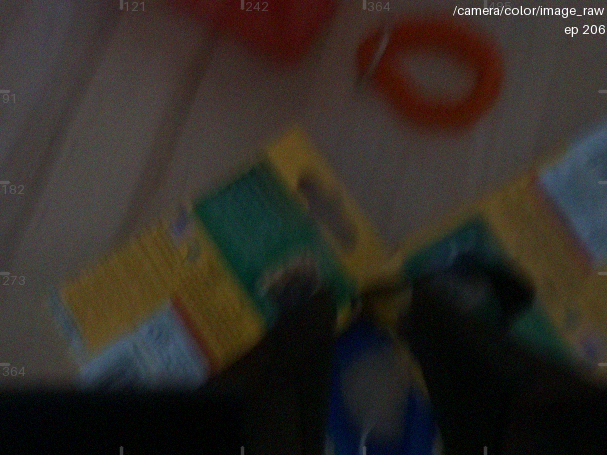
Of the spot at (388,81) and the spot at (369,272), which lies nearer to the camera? spot at (369,272)
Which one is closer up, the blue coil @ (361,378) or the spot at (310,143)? blue coil @ (361,378)
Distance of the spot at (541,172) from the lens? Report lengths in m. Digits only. 0.141
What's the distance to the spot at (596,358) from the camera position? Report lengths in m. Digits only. 0.126
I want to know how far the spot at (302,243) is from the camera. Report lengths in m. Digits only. 0.146
